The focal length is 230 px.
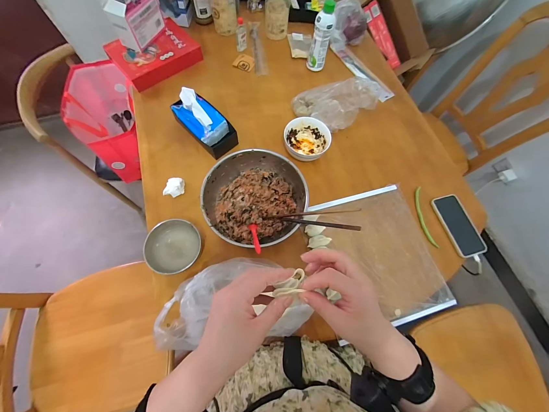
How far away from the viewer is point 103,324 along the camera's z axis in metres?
0.759

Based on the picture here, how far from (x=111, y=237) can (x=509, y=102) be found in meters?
1.969

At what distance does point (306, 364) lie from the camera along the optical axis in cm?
37.8

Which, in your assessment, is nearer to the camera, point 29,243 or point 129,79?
point 129,79

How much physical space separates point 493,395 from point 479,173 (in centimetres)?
104.1

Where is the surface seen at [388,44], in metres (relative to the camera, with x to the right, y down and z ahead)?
(0.495, -0.703, 1.014)

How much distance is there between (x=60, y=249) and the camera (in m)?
1.248

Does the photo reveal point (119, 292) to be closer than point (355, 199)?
No

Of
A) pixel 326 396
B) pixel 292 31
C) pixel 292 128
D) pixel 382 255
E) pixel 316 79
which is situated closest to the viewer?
pixel 326 396

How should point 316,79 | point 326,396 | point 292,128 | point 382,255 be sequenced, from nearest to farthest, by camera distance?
1. point 326,396
2. point 382,255
3. point 292,128
4. point 316,79

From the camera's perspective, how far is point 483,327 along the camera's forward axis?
88.4 cm

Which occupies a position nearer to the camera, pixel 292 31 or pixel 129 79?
pixel 129 79

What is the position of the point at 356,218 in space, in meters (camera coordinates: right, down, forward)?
(0.211, 0.031, 0.598)

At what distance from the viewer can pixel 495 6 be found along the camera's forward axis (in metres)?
0.873

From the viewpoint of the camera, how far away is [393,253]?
0.572 m

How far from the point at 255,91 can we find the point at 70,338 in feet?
3.175

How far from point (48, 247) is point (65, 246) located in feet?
0.274

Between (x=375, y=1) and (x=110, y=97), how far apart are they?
1.198 m

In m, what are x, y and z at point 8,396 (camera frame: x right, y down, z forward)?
(-0.732, 0.525, 0.640)

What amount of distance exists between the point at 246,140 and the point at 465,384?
3.831 ft

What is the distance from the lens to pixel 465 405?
0.861 feet

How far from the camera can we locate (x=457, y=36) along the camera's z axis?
97.4 cm

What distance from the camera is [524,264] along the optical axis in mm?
1311
